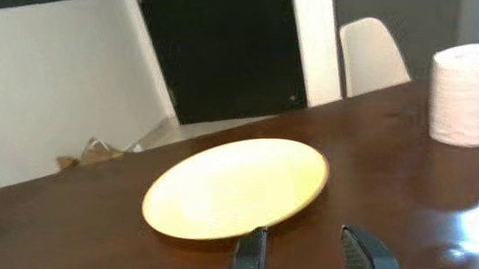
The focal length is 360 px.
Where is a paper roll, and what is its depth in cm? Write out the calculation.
Location: (469, 72)
Endpoints: (467, 146), (475, 44)
Apparent size = √((475 - 467)² + (146 - 44)²) = 102 px
Actual size ≈ 11.3 cm
Depth = focal length · actual size / apparent size = 360 · 11.3 / 102 = 39.9 cm
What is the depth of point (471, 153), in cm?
39.0
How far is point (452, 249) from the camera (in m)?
0.273
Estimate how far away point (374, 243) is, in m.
0.092
